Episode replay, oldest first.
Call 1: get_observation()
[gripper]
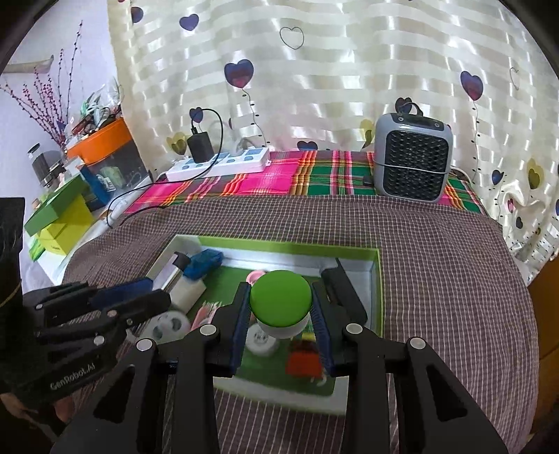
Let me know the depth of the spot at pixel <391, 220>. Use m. around 0.258 metres
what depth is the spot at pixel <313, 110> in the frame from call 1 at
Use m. around 0.385 metres
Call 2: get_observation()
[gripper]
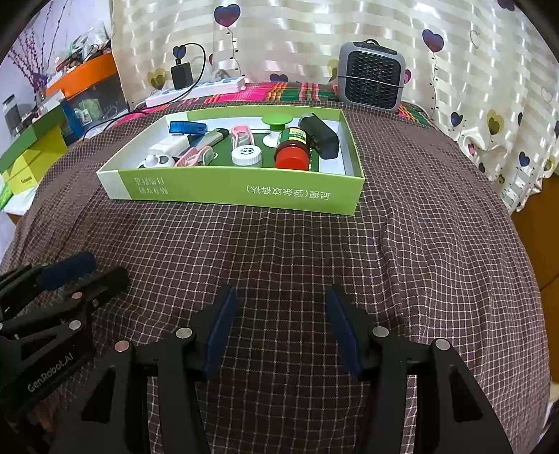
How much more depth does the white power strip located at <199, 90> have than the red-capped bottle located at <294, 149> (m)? around 0.241 metres
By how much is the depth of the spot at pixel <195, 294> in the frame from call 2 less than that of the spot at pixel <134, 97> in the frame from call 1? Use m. 0.264 metres
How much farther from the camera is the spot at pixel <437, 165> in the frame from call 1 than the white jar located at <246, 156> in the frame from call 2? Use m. 0.040 metres
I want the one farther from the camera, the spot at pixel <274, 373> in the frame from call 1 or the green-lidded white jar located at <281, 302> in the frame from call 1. the spot at pixel <274, 373> in the frame from call 1
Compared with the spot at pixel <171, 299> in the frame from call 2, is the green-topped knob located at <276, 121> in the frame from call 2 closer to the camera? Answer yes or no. no
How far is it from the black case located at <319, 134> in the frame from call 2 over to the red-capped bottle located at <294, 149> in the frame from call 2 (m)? around 0.046 metres
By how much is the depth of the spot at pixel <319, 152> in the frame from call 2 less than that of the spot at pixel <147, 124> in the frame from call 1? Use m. 0.250 metres
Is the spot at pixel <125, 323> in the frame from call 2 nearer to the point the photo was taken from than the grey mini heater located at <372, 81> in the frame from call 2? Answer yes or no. yes
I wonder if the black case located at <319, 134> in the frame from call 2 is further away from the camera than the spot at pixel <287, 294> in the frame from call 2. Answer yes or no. yes
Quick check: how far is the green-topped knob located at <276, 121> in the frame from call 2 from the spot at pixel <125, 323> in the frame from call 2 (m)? around 0.220 metres
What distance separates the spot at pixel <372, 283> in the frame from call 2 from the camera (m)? around 0.124 metres
